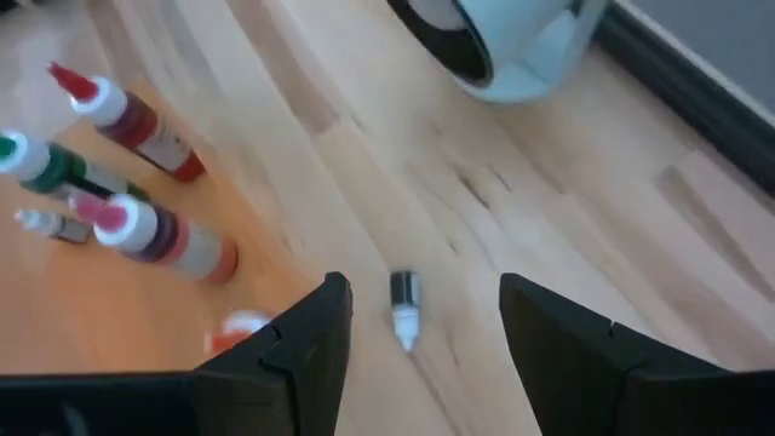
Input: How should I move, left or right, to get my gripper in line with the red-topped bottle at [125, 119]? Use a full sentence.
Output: Relative to the gripper, the red-topped bottle at [125, 119] is on the left.
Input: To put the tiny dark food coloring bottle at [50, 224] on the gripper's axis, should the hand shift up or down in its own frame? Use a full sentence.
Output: In the gripper frame, pointing straight at the tiny dark food coloring bottle at [50, 224] requires the gripper to move down.
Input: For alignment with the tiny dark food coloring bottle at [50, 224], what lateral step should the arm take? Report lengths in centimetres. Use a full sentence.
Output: Centering the tool tip on the tiny dark food coloring bottle at [50, 224] calls for a sideways translation of 27.3 centimetres to the left.
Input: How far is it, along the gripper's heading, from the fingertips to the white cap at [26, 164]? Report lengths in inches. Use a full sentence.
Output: The approach depth from the fingertips to the white cap at [26, 164] is about 5.6 inches.
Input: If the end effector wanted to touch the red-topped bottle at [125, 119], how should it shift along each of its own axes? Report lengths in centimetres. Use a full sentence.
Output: In the end effector's frame, the offset from the fingertips to the red-topped bottle at [125, 119] is 18.3 centimetres to the left, 2.9 centimetres up and 16.5 centimetres forward.
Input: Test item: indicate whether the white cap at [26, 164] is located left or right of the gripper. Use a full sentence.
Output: Relative to my fingers, the white cap at [26, 164] is on my left.
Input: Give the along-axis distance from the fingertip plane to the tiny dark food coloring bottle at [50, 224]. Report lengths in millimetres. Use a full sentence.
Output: The forward distance from the fingertips along the approach axis to the tiny dark food coloring bottle at [50, 224] is 184 millimetres.
